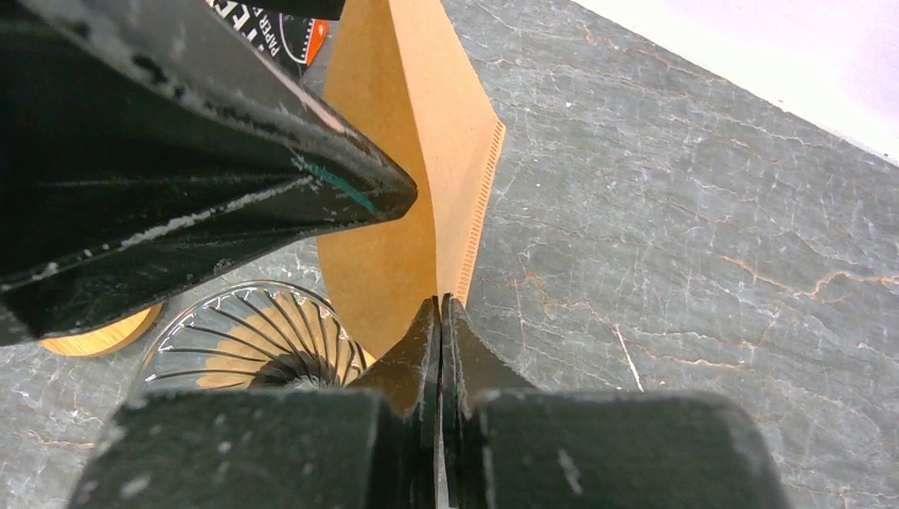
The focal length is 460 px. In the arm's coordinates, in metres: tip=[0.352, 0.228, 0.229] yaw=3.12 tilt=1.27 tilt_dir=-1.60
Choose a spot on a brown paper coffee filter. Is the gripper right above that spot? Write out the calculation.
Brown paper coffee filter: pixel (404, 89)
Going straight down, the gripper lands at: (439, 385)
Gap right in the image ~ -0.011 m
Gap up in the image ~ 0.041 m
Image right, in the arm's axes = (cos(yaw), sin(yaw)) = (cos(3.12), sin(3.12)) = (-1.000, 0.022)
Image up, in the arm's axes = (-sin(yaw), cos(yaw)) = (-0.022, -1.000)
Move = gap right * image right + gap up * image up = -0.011 * (-1.000, 0.022) + 0.041 * (-0.022, -1.000) = (0.010, -0.041) m
Goal = tip + move = (0.352, 0.228) + (0.010, -0.041) = (0.362, 0.187) m
Distance to move = sqrt(0.010**2 + (-0.041)**2) = 0.042 m
Lined up (within 0.02 m)? 0.042 >= 0.02, so no
